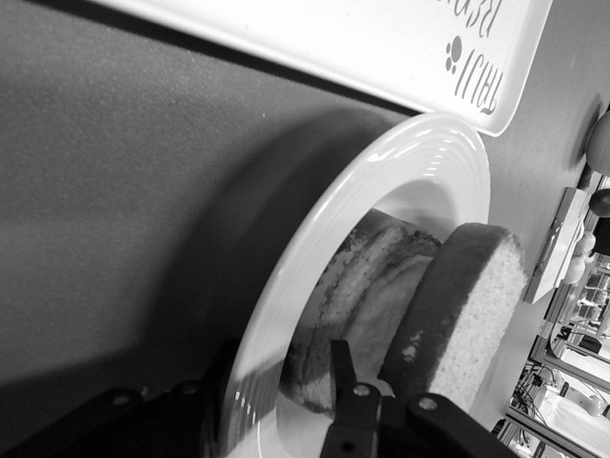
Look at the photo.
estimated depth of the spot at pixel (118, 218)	10.4 cm.
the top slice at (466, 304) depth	13.9 cm.
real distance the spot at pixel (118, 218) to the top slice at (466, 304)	12.3 cm.
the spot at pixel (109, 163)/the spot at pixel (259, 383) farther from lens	The spot at pixel (259, 383).
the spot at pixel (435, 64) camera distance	20.0 cm.
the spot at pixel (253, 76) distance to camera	12.2 cm.
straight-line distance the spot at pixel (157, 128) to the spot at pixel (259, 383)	8.7 cm.
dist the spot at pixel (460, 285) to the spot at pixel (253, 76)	10.8 cm.
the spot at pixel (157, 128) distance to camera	10.4 cm.
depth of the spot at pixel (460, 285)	14.3 cm.
